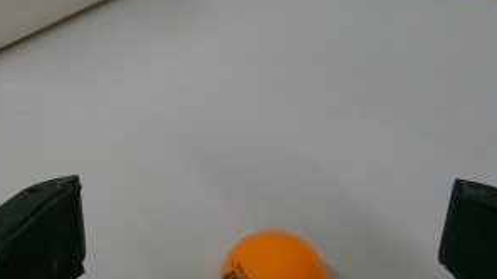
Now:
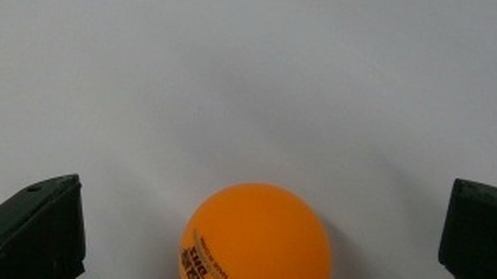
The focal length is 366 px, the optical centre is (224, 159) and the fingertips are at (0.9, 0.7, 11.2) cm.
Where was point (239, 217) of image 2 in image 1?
[264, 249]
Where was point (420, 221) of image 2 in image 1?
[399, 260]
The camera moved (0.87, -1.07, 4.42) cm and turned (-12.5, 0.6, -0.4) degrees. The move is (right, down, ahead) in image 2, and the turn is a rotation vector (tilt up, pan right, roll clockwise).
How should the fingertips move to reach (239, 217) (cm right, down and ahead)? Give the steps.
Match in image 1: (264, 249)
Lens distortion: small
With the camera's turn undone = (264, 249) rotated by (12.5, -0.6, 0.4) degrees = (259, 168)
Disparity in y = 168 - 217 = -49 px
Pixels from centre = 168 - 159 = 9 px
Depth = (focal length * move down - pixels from centre * move ahead) / disparity = (366 * (-1.07) - 9 * 4.42) / (-49) = (-391.62 - 39.78) / (-49) = -431.4 / (-49) = 8.8 cm
Right of the camera = (x - centre x) * depth / focal length = (239 - 224) * 8.8 / 366 = 0.4 cm
Down from the camera = (y - centre y) * depth / focal length = (217 - 159) * 8.8 / 366 = 1.4 cm
From the fingertips = (right, down, depth) - fingertips = (0.4, 1.4, 8.8) - (0.9, 0.7, 11.2) = (-0.5, 0.7, -2.4) cm
Between the fingers? maybe
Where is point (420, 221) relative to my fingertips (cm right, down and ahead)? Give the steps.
Match in image 1: (399, 260)
Lens distortion: small
With the camera's turn undone = (399, 260) rotated by (12.5, -0.6, 0.4) degrees = (388, 179)
Disparity in y = 179 - 221 = -42 px
Pixels from centre = 179 - 159 = 20 px
Depth = (focal length * move down - pixels from centre * move ahead) / disparity = (366 * (-1.07) - 20 * 4.42) / (-42) = (-391.62 - 88.4) / (-42) = -480.02 / (-42) = 11.4 cm
Right of the camera = (x - centre x) * depth / focal length = (420 - 224) * 11.4 / 366 = 6.1 cm
Down from the camera = (y - centre y) * depth / focal length = (221 - 159) * 11.4 / 366 = 1.9 cm
From the fingertips = (right, down, depth) - fingertips = (6.1, 1.9, 11.4) - (0.9, 0.7, 11.2) = (5.2, 1.2, 0.2) cm
Between the fingers? no
